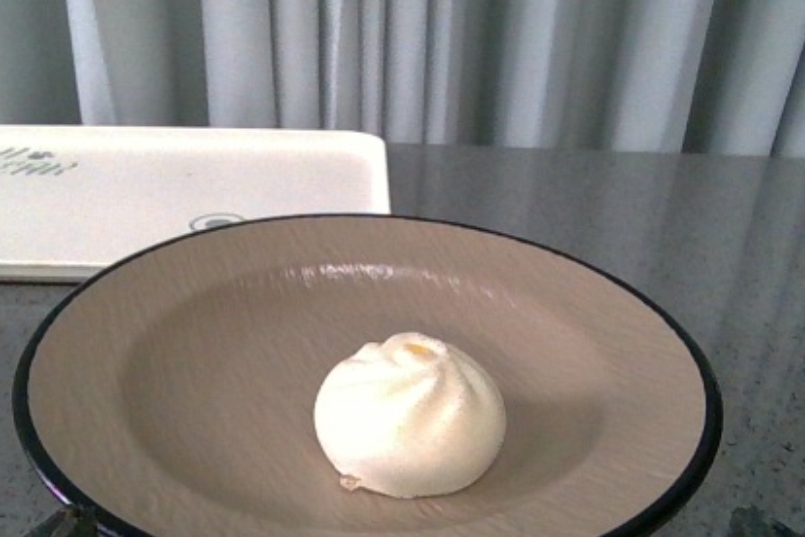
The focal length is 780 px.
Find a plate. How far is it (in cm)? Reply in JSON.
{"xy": [166, 386], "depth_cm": 27.9}
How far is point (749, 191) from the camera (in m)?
0.556
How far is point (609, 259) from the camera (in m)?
0.449
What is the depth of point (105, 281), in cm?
29.3
